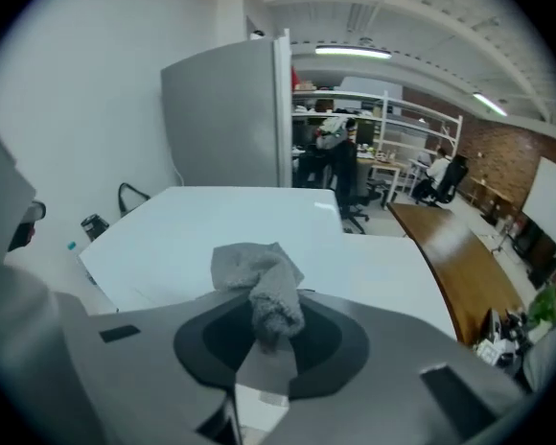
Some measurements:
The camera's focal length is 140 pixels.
How far does the surface at 179,175 lie from the point of view of this shot?
A. 27.0 in
B. 13.9 in
C. 7.2 in
Answer: A
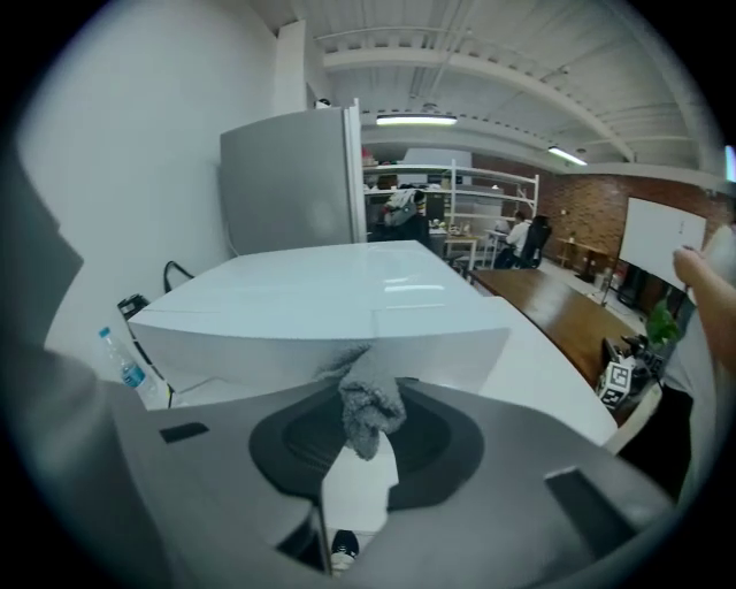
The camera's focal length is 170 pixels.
How far does the surface at 503,169 lie from the point of view of this shot?
A. 101.0 in
B. 183.8 in
C. 334.6 in
Answer: A
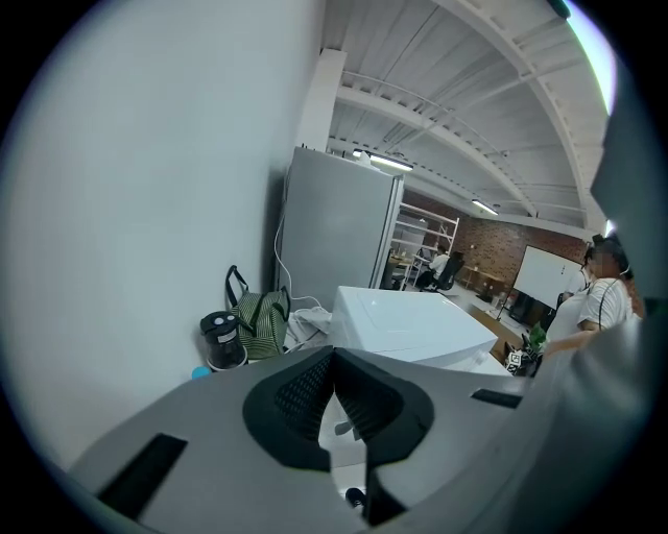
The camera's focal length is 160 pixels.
How far does the microwave located at 402,329 lie from the point of view of this shot?
A. 13.3 in
B. 6.2 in
C. 60.7 in
D. 28.4 in
Answer: A
